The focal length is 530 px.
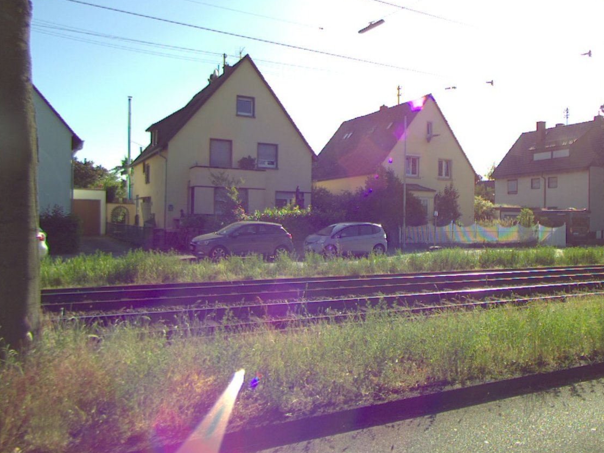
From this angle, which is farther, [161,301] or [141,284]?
[141,284]

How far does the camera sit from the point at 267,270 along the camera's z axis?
13266 millimetres

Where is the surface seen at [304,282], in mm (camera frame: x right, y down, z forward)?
(75, 1125, 11222)

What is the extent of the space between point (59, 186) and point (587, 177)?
4135cm

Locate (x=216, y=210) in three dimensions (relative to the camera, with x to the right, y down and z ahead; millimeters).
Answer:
(-3952, -710, 25289)

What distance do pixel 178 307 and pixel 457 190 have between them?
33.3 metres

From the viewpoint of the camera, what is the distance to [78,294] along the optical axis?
9281 mm

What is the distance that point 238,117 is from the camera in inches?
1236

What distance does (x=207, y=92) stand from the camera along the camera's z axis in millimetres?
30621

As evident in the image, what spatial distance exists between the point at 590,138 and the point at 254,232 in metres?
38.8

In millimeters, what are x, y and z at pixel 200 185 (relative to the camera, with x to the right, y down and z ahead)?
(-5416, -2100, 29302)

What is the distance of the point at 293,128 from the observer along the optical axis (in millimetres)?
32915

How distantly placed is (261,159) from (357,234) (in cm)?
1079

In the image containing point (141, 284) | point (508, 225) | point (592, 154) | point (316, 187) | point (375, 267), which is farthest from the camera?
point (592, 154)

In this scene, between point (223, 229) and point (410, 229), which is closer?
point (223, 229)

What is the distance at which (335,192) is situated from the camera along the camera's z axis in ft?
118

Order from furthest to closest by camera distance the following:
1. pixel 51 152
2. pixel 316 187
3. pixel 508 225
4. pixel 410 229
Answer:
1. pixel 316 187
2. pixel 508 225
3. pixel 410 229
4. pixel 51 152

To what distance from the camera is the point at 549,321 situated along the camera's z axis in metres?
5.59

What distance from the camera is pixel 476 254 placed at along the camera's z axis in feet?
57.5

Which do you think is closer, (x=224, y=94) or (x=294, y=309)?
(x=294, y=309)

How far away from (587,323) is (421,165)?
32.4 meters

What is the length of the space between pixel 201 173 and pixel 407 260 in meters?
16.6

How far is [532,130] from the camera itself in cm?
5470
